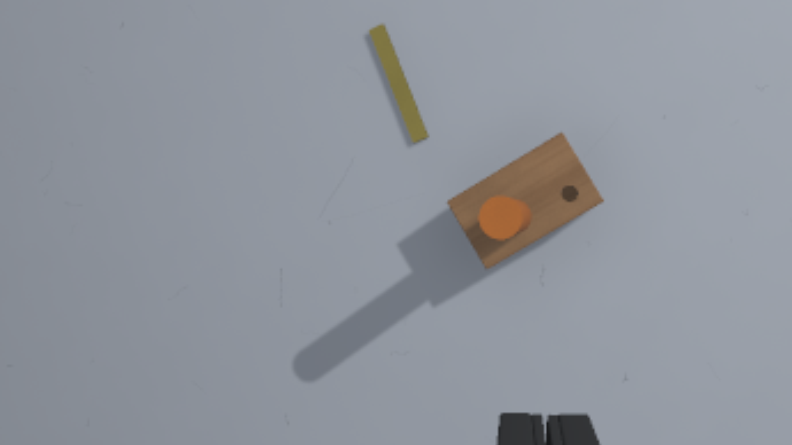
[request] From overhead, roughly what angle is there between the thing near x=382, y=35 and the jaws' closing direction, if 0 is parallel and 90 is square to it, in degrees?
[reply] approximately 68 degrees
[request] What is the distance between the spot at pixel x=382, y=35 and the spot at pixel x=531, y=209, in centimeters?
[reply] approximately 12.3 cm
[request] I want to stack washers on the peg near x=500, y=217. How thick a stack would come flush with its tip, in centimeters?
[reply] approximately 6.7 cm
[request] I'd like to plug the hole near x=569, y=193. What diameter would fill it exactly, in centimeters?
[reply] approximately 0.8 cm
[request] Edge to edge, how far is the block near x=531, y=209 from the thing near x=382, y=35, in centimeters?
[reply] approximately 3.6 cm
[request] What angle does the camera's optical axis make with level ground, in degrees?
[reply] approximately 76 degrees
